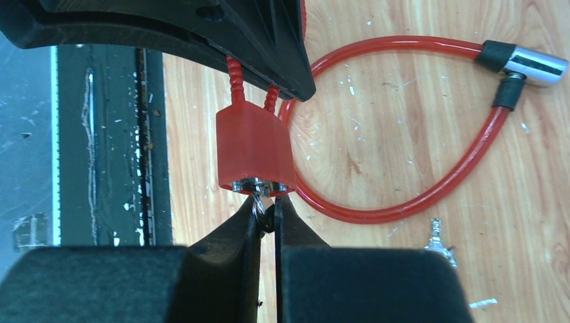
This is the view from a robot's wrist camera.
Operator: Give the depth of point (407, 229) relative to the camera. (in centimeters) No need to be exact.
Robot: The camera is separated from point (407, 229) by 26 cm.
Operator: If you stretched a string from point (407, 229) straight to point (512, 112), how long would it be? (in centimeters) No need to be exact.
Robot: A string stretched from point (407, 229) to point (512, 112) would measure 14 cm.
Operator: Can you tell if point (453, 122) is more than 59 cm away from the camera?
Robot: nope
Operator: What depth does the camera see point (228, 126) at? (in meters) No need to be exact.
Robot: From the lens, point (228, 126) is about 0.11 m away.
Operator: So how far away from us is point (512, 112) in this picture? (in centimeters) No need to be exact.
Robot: Seen from the camera, point (512, 112) lies at a depth of 25 cm.
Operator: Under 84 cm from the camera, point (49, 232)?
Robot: yep
